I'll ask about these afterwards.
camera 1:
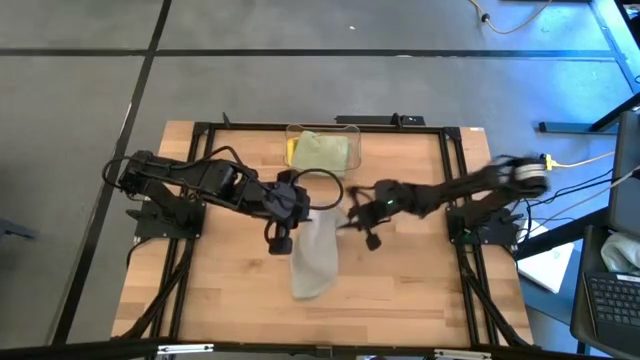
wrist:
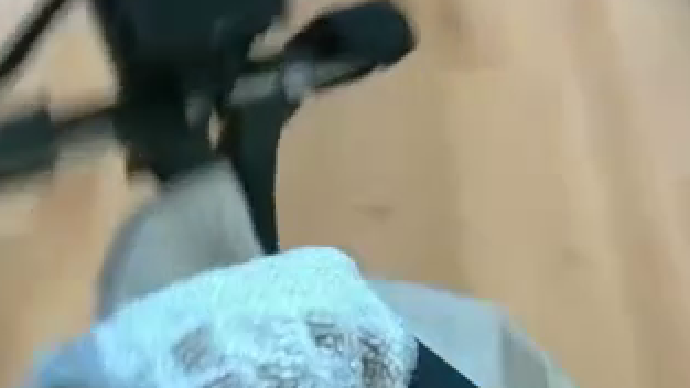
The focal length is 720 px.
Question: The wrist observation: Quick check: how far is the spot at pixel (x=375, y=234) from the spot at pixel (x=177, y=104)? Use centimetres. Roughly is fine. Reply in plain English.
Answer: I get 21 cm.

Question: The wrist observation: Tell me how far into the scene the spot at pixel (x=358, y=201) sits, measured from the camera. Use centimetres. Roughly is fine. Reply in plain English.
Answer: The camera is 47 cm from the spot at pixel (x=358, y=201).

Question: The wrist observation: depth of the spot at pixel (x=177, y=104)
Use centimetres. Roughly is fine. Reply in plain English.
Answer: I'd say 27 cm.

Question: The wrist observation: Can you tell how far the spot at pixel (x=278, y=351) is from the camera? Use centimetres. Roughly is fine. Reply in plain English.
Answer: Depth: 8 cm.

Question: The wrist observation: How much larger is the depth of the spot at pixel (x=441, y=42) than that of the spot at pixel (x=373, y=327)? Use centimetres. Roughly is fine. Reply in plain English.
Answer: Estimated 43 cm.

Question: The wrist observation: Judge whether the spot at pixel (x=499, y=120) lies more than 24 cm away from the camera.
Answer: yes

